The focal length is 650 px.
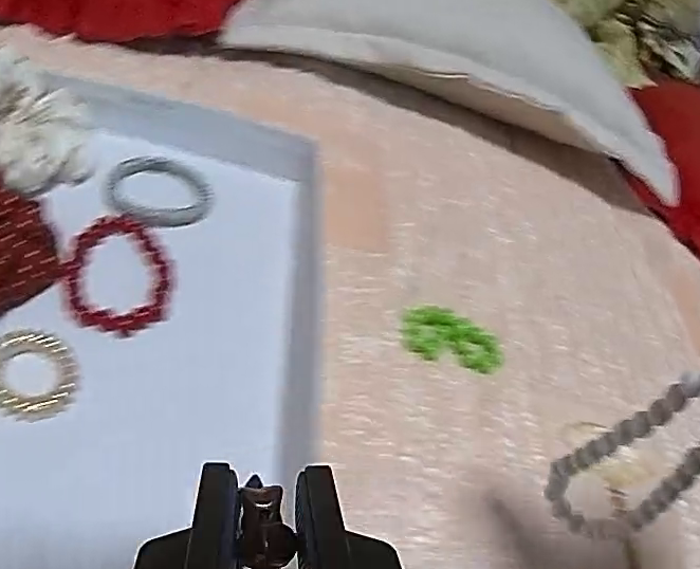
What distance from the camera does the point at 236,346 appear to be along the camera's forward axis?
301mm

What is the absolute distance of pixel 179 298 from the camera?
305 millimetres

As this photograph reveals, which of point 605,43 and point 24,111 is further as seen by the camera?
point 605,43

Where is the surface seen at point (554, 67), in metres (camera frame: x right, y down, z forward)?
(0.182, -0.189, 0.528)

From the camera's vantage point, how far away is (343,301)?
1.164ft

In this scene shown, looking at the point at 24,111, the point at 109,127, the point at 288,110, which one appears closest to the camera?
the point at 24,111

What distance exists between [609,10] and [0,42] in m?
1.01

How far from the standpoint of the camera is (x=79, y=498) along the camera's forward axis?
220 mm

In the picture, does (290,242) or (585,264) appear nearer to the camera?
(290,242)

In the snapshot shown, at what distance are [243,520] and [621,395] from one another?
356 mm

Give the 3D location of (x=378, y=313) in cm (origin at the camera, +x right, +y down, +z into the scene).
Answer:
(1.6, 1.6, 35.9)

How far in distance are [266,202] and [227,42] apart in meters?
0.18

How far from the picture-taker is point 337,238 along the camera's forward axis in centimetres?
38.9

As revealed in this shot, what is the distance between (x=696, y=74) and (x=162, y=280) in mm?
1167

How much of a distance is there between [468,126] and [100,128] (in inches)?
13.03

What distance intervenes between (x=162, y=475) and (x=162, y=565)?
16.5cm

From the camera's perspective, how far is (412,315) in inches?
14.39

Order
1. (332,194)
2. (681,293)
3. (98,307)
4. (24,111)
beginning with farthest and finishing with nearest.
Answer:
(681,293)
(332,194)
(24,111)
(98,307)

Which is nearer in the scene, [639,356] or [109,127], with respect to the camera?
[109,127]

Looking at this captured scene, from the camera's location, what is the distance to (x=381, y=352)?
34.0 cm

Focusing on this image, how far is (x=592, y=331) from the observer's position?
0.44 m

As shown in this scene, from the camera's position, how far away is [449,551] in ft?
0.90

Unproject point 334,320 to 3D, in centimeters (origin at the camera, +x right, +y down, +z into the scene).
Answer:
(-0.8, 1.9, 34.2)
